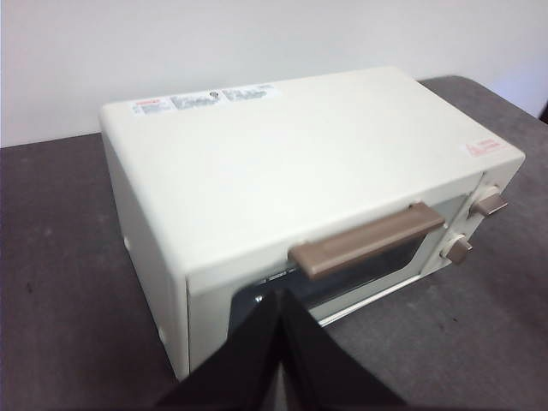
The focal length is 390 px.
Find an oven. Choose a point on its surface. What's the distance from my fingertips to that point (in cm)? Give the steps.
Where the fingertips would meet: at (283, 299), depth ≈ 12.3 cm
Oven: at (291, 163), depth ≈ 32.4 cm
Ahead = object depth - fingertip depth = 32.4 - 12.3 = 20.1 cm
Right of the fingertips ≈ 0.8 cm
Down from the fingertips ≈ -6.6 cm
Total distance = √(ahead² + right² + down²) = √(20.1² + 0.8² + (-6.6)²) = 21.2 cm
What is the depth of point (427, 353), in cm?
44.6
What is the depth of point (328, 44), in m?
0.75
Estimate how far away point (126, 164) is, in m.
0.30
